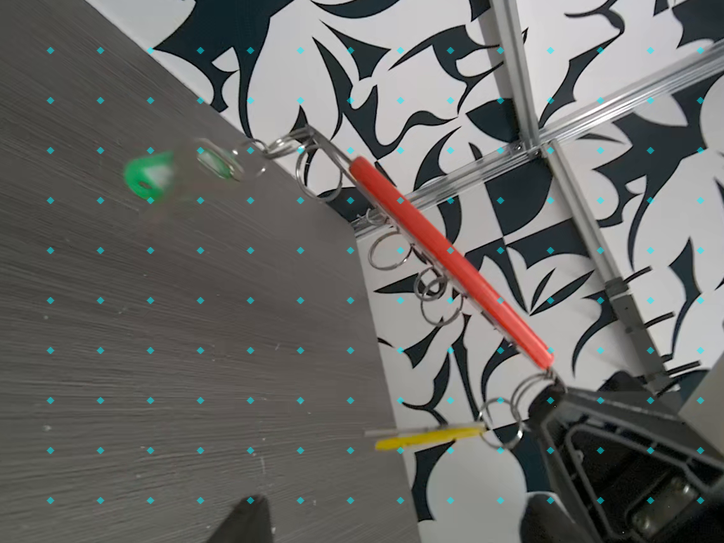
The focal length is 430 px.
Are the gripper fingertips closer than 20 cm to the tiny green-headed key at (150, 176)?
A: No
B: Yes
A
